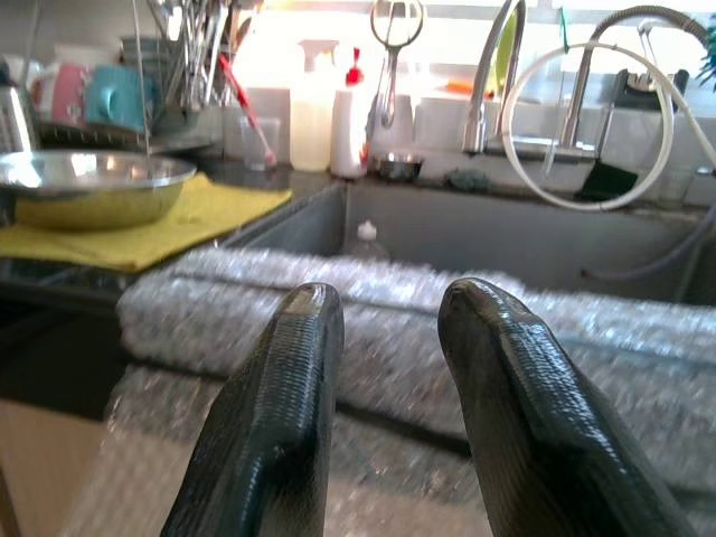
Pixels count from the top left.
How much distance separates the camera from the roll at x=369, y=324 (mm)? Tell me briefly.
Approximately 230 mm.

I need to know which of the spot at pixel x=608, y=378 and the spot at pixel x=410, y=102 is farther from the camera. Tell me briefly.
The spot at pixel x=410, y=102.

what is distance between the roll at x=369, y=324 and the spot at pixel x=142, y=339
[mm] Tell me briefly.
About 133 mm, straight-line.

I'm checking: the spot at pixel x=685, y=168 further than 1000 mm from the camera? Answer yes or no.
no

